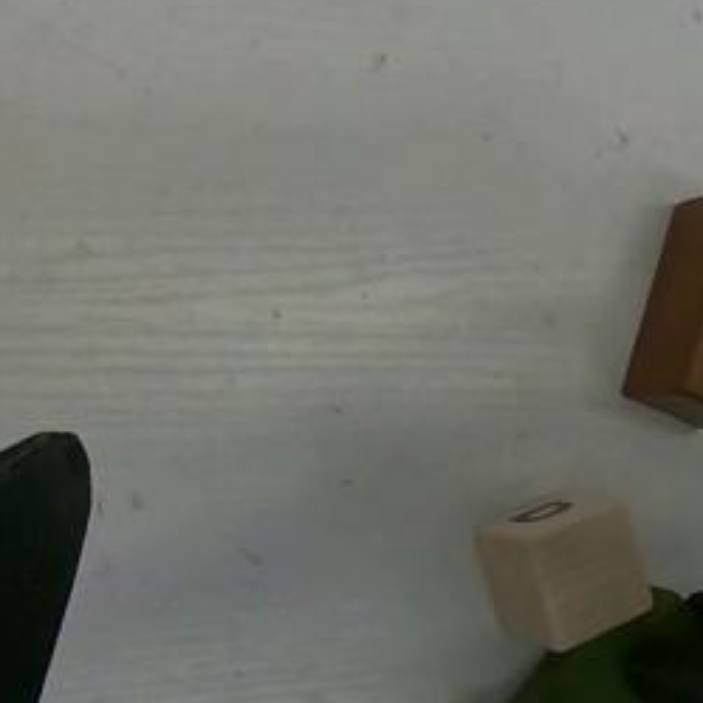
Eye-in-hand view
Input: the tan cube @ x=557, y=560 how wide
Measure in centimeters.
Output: Maybe 3.9 centimeters.
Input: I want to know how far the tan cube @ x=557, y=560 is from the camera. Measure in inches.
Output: 10.6 inches.
